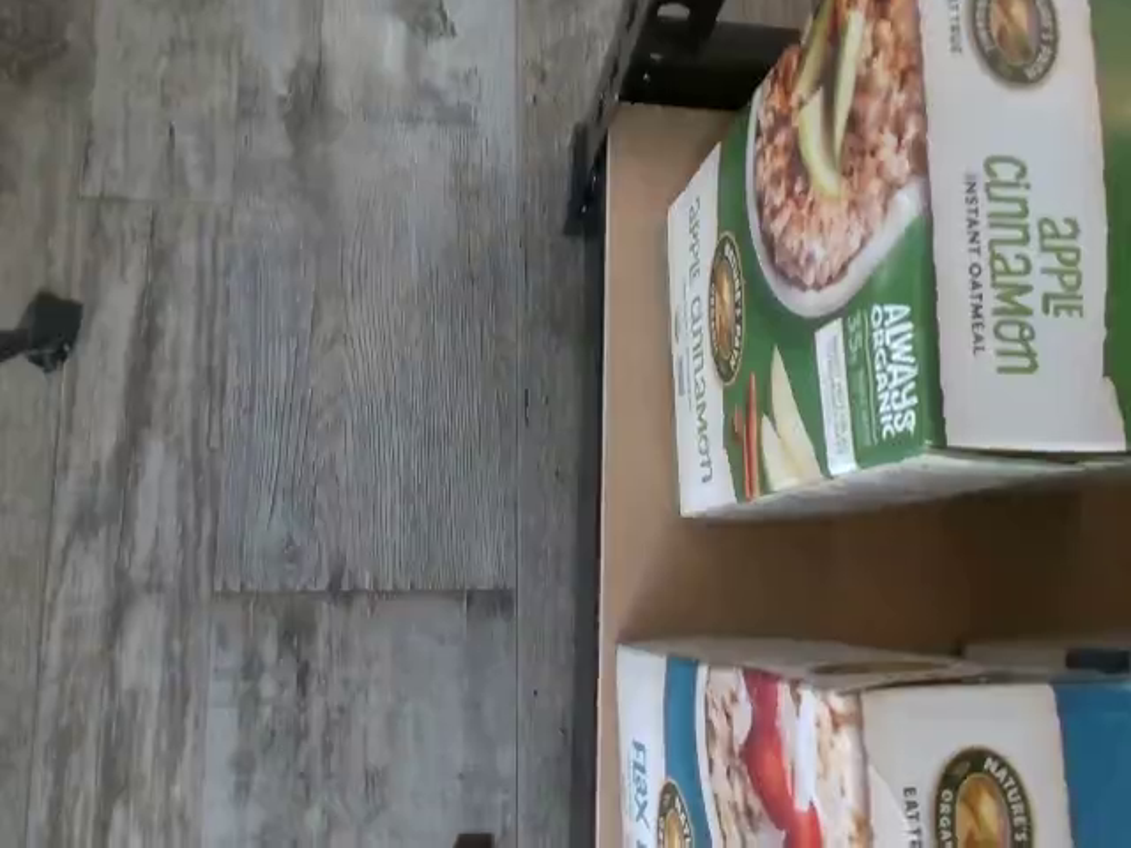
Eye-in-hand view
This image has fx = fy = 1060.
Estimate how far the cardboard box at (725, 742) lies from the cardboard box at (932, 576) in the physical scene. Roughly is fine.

Going straight from the cardboard box at (932, 576) to the cardboard box at (725, 742) covers 18 cm.

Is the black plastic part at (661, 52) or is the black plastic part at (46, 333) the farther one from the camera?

Of the two, the black plastic part at (661, 52) and the black plastic part at (46, 333), the farther is the black plastic part at (46, 333).

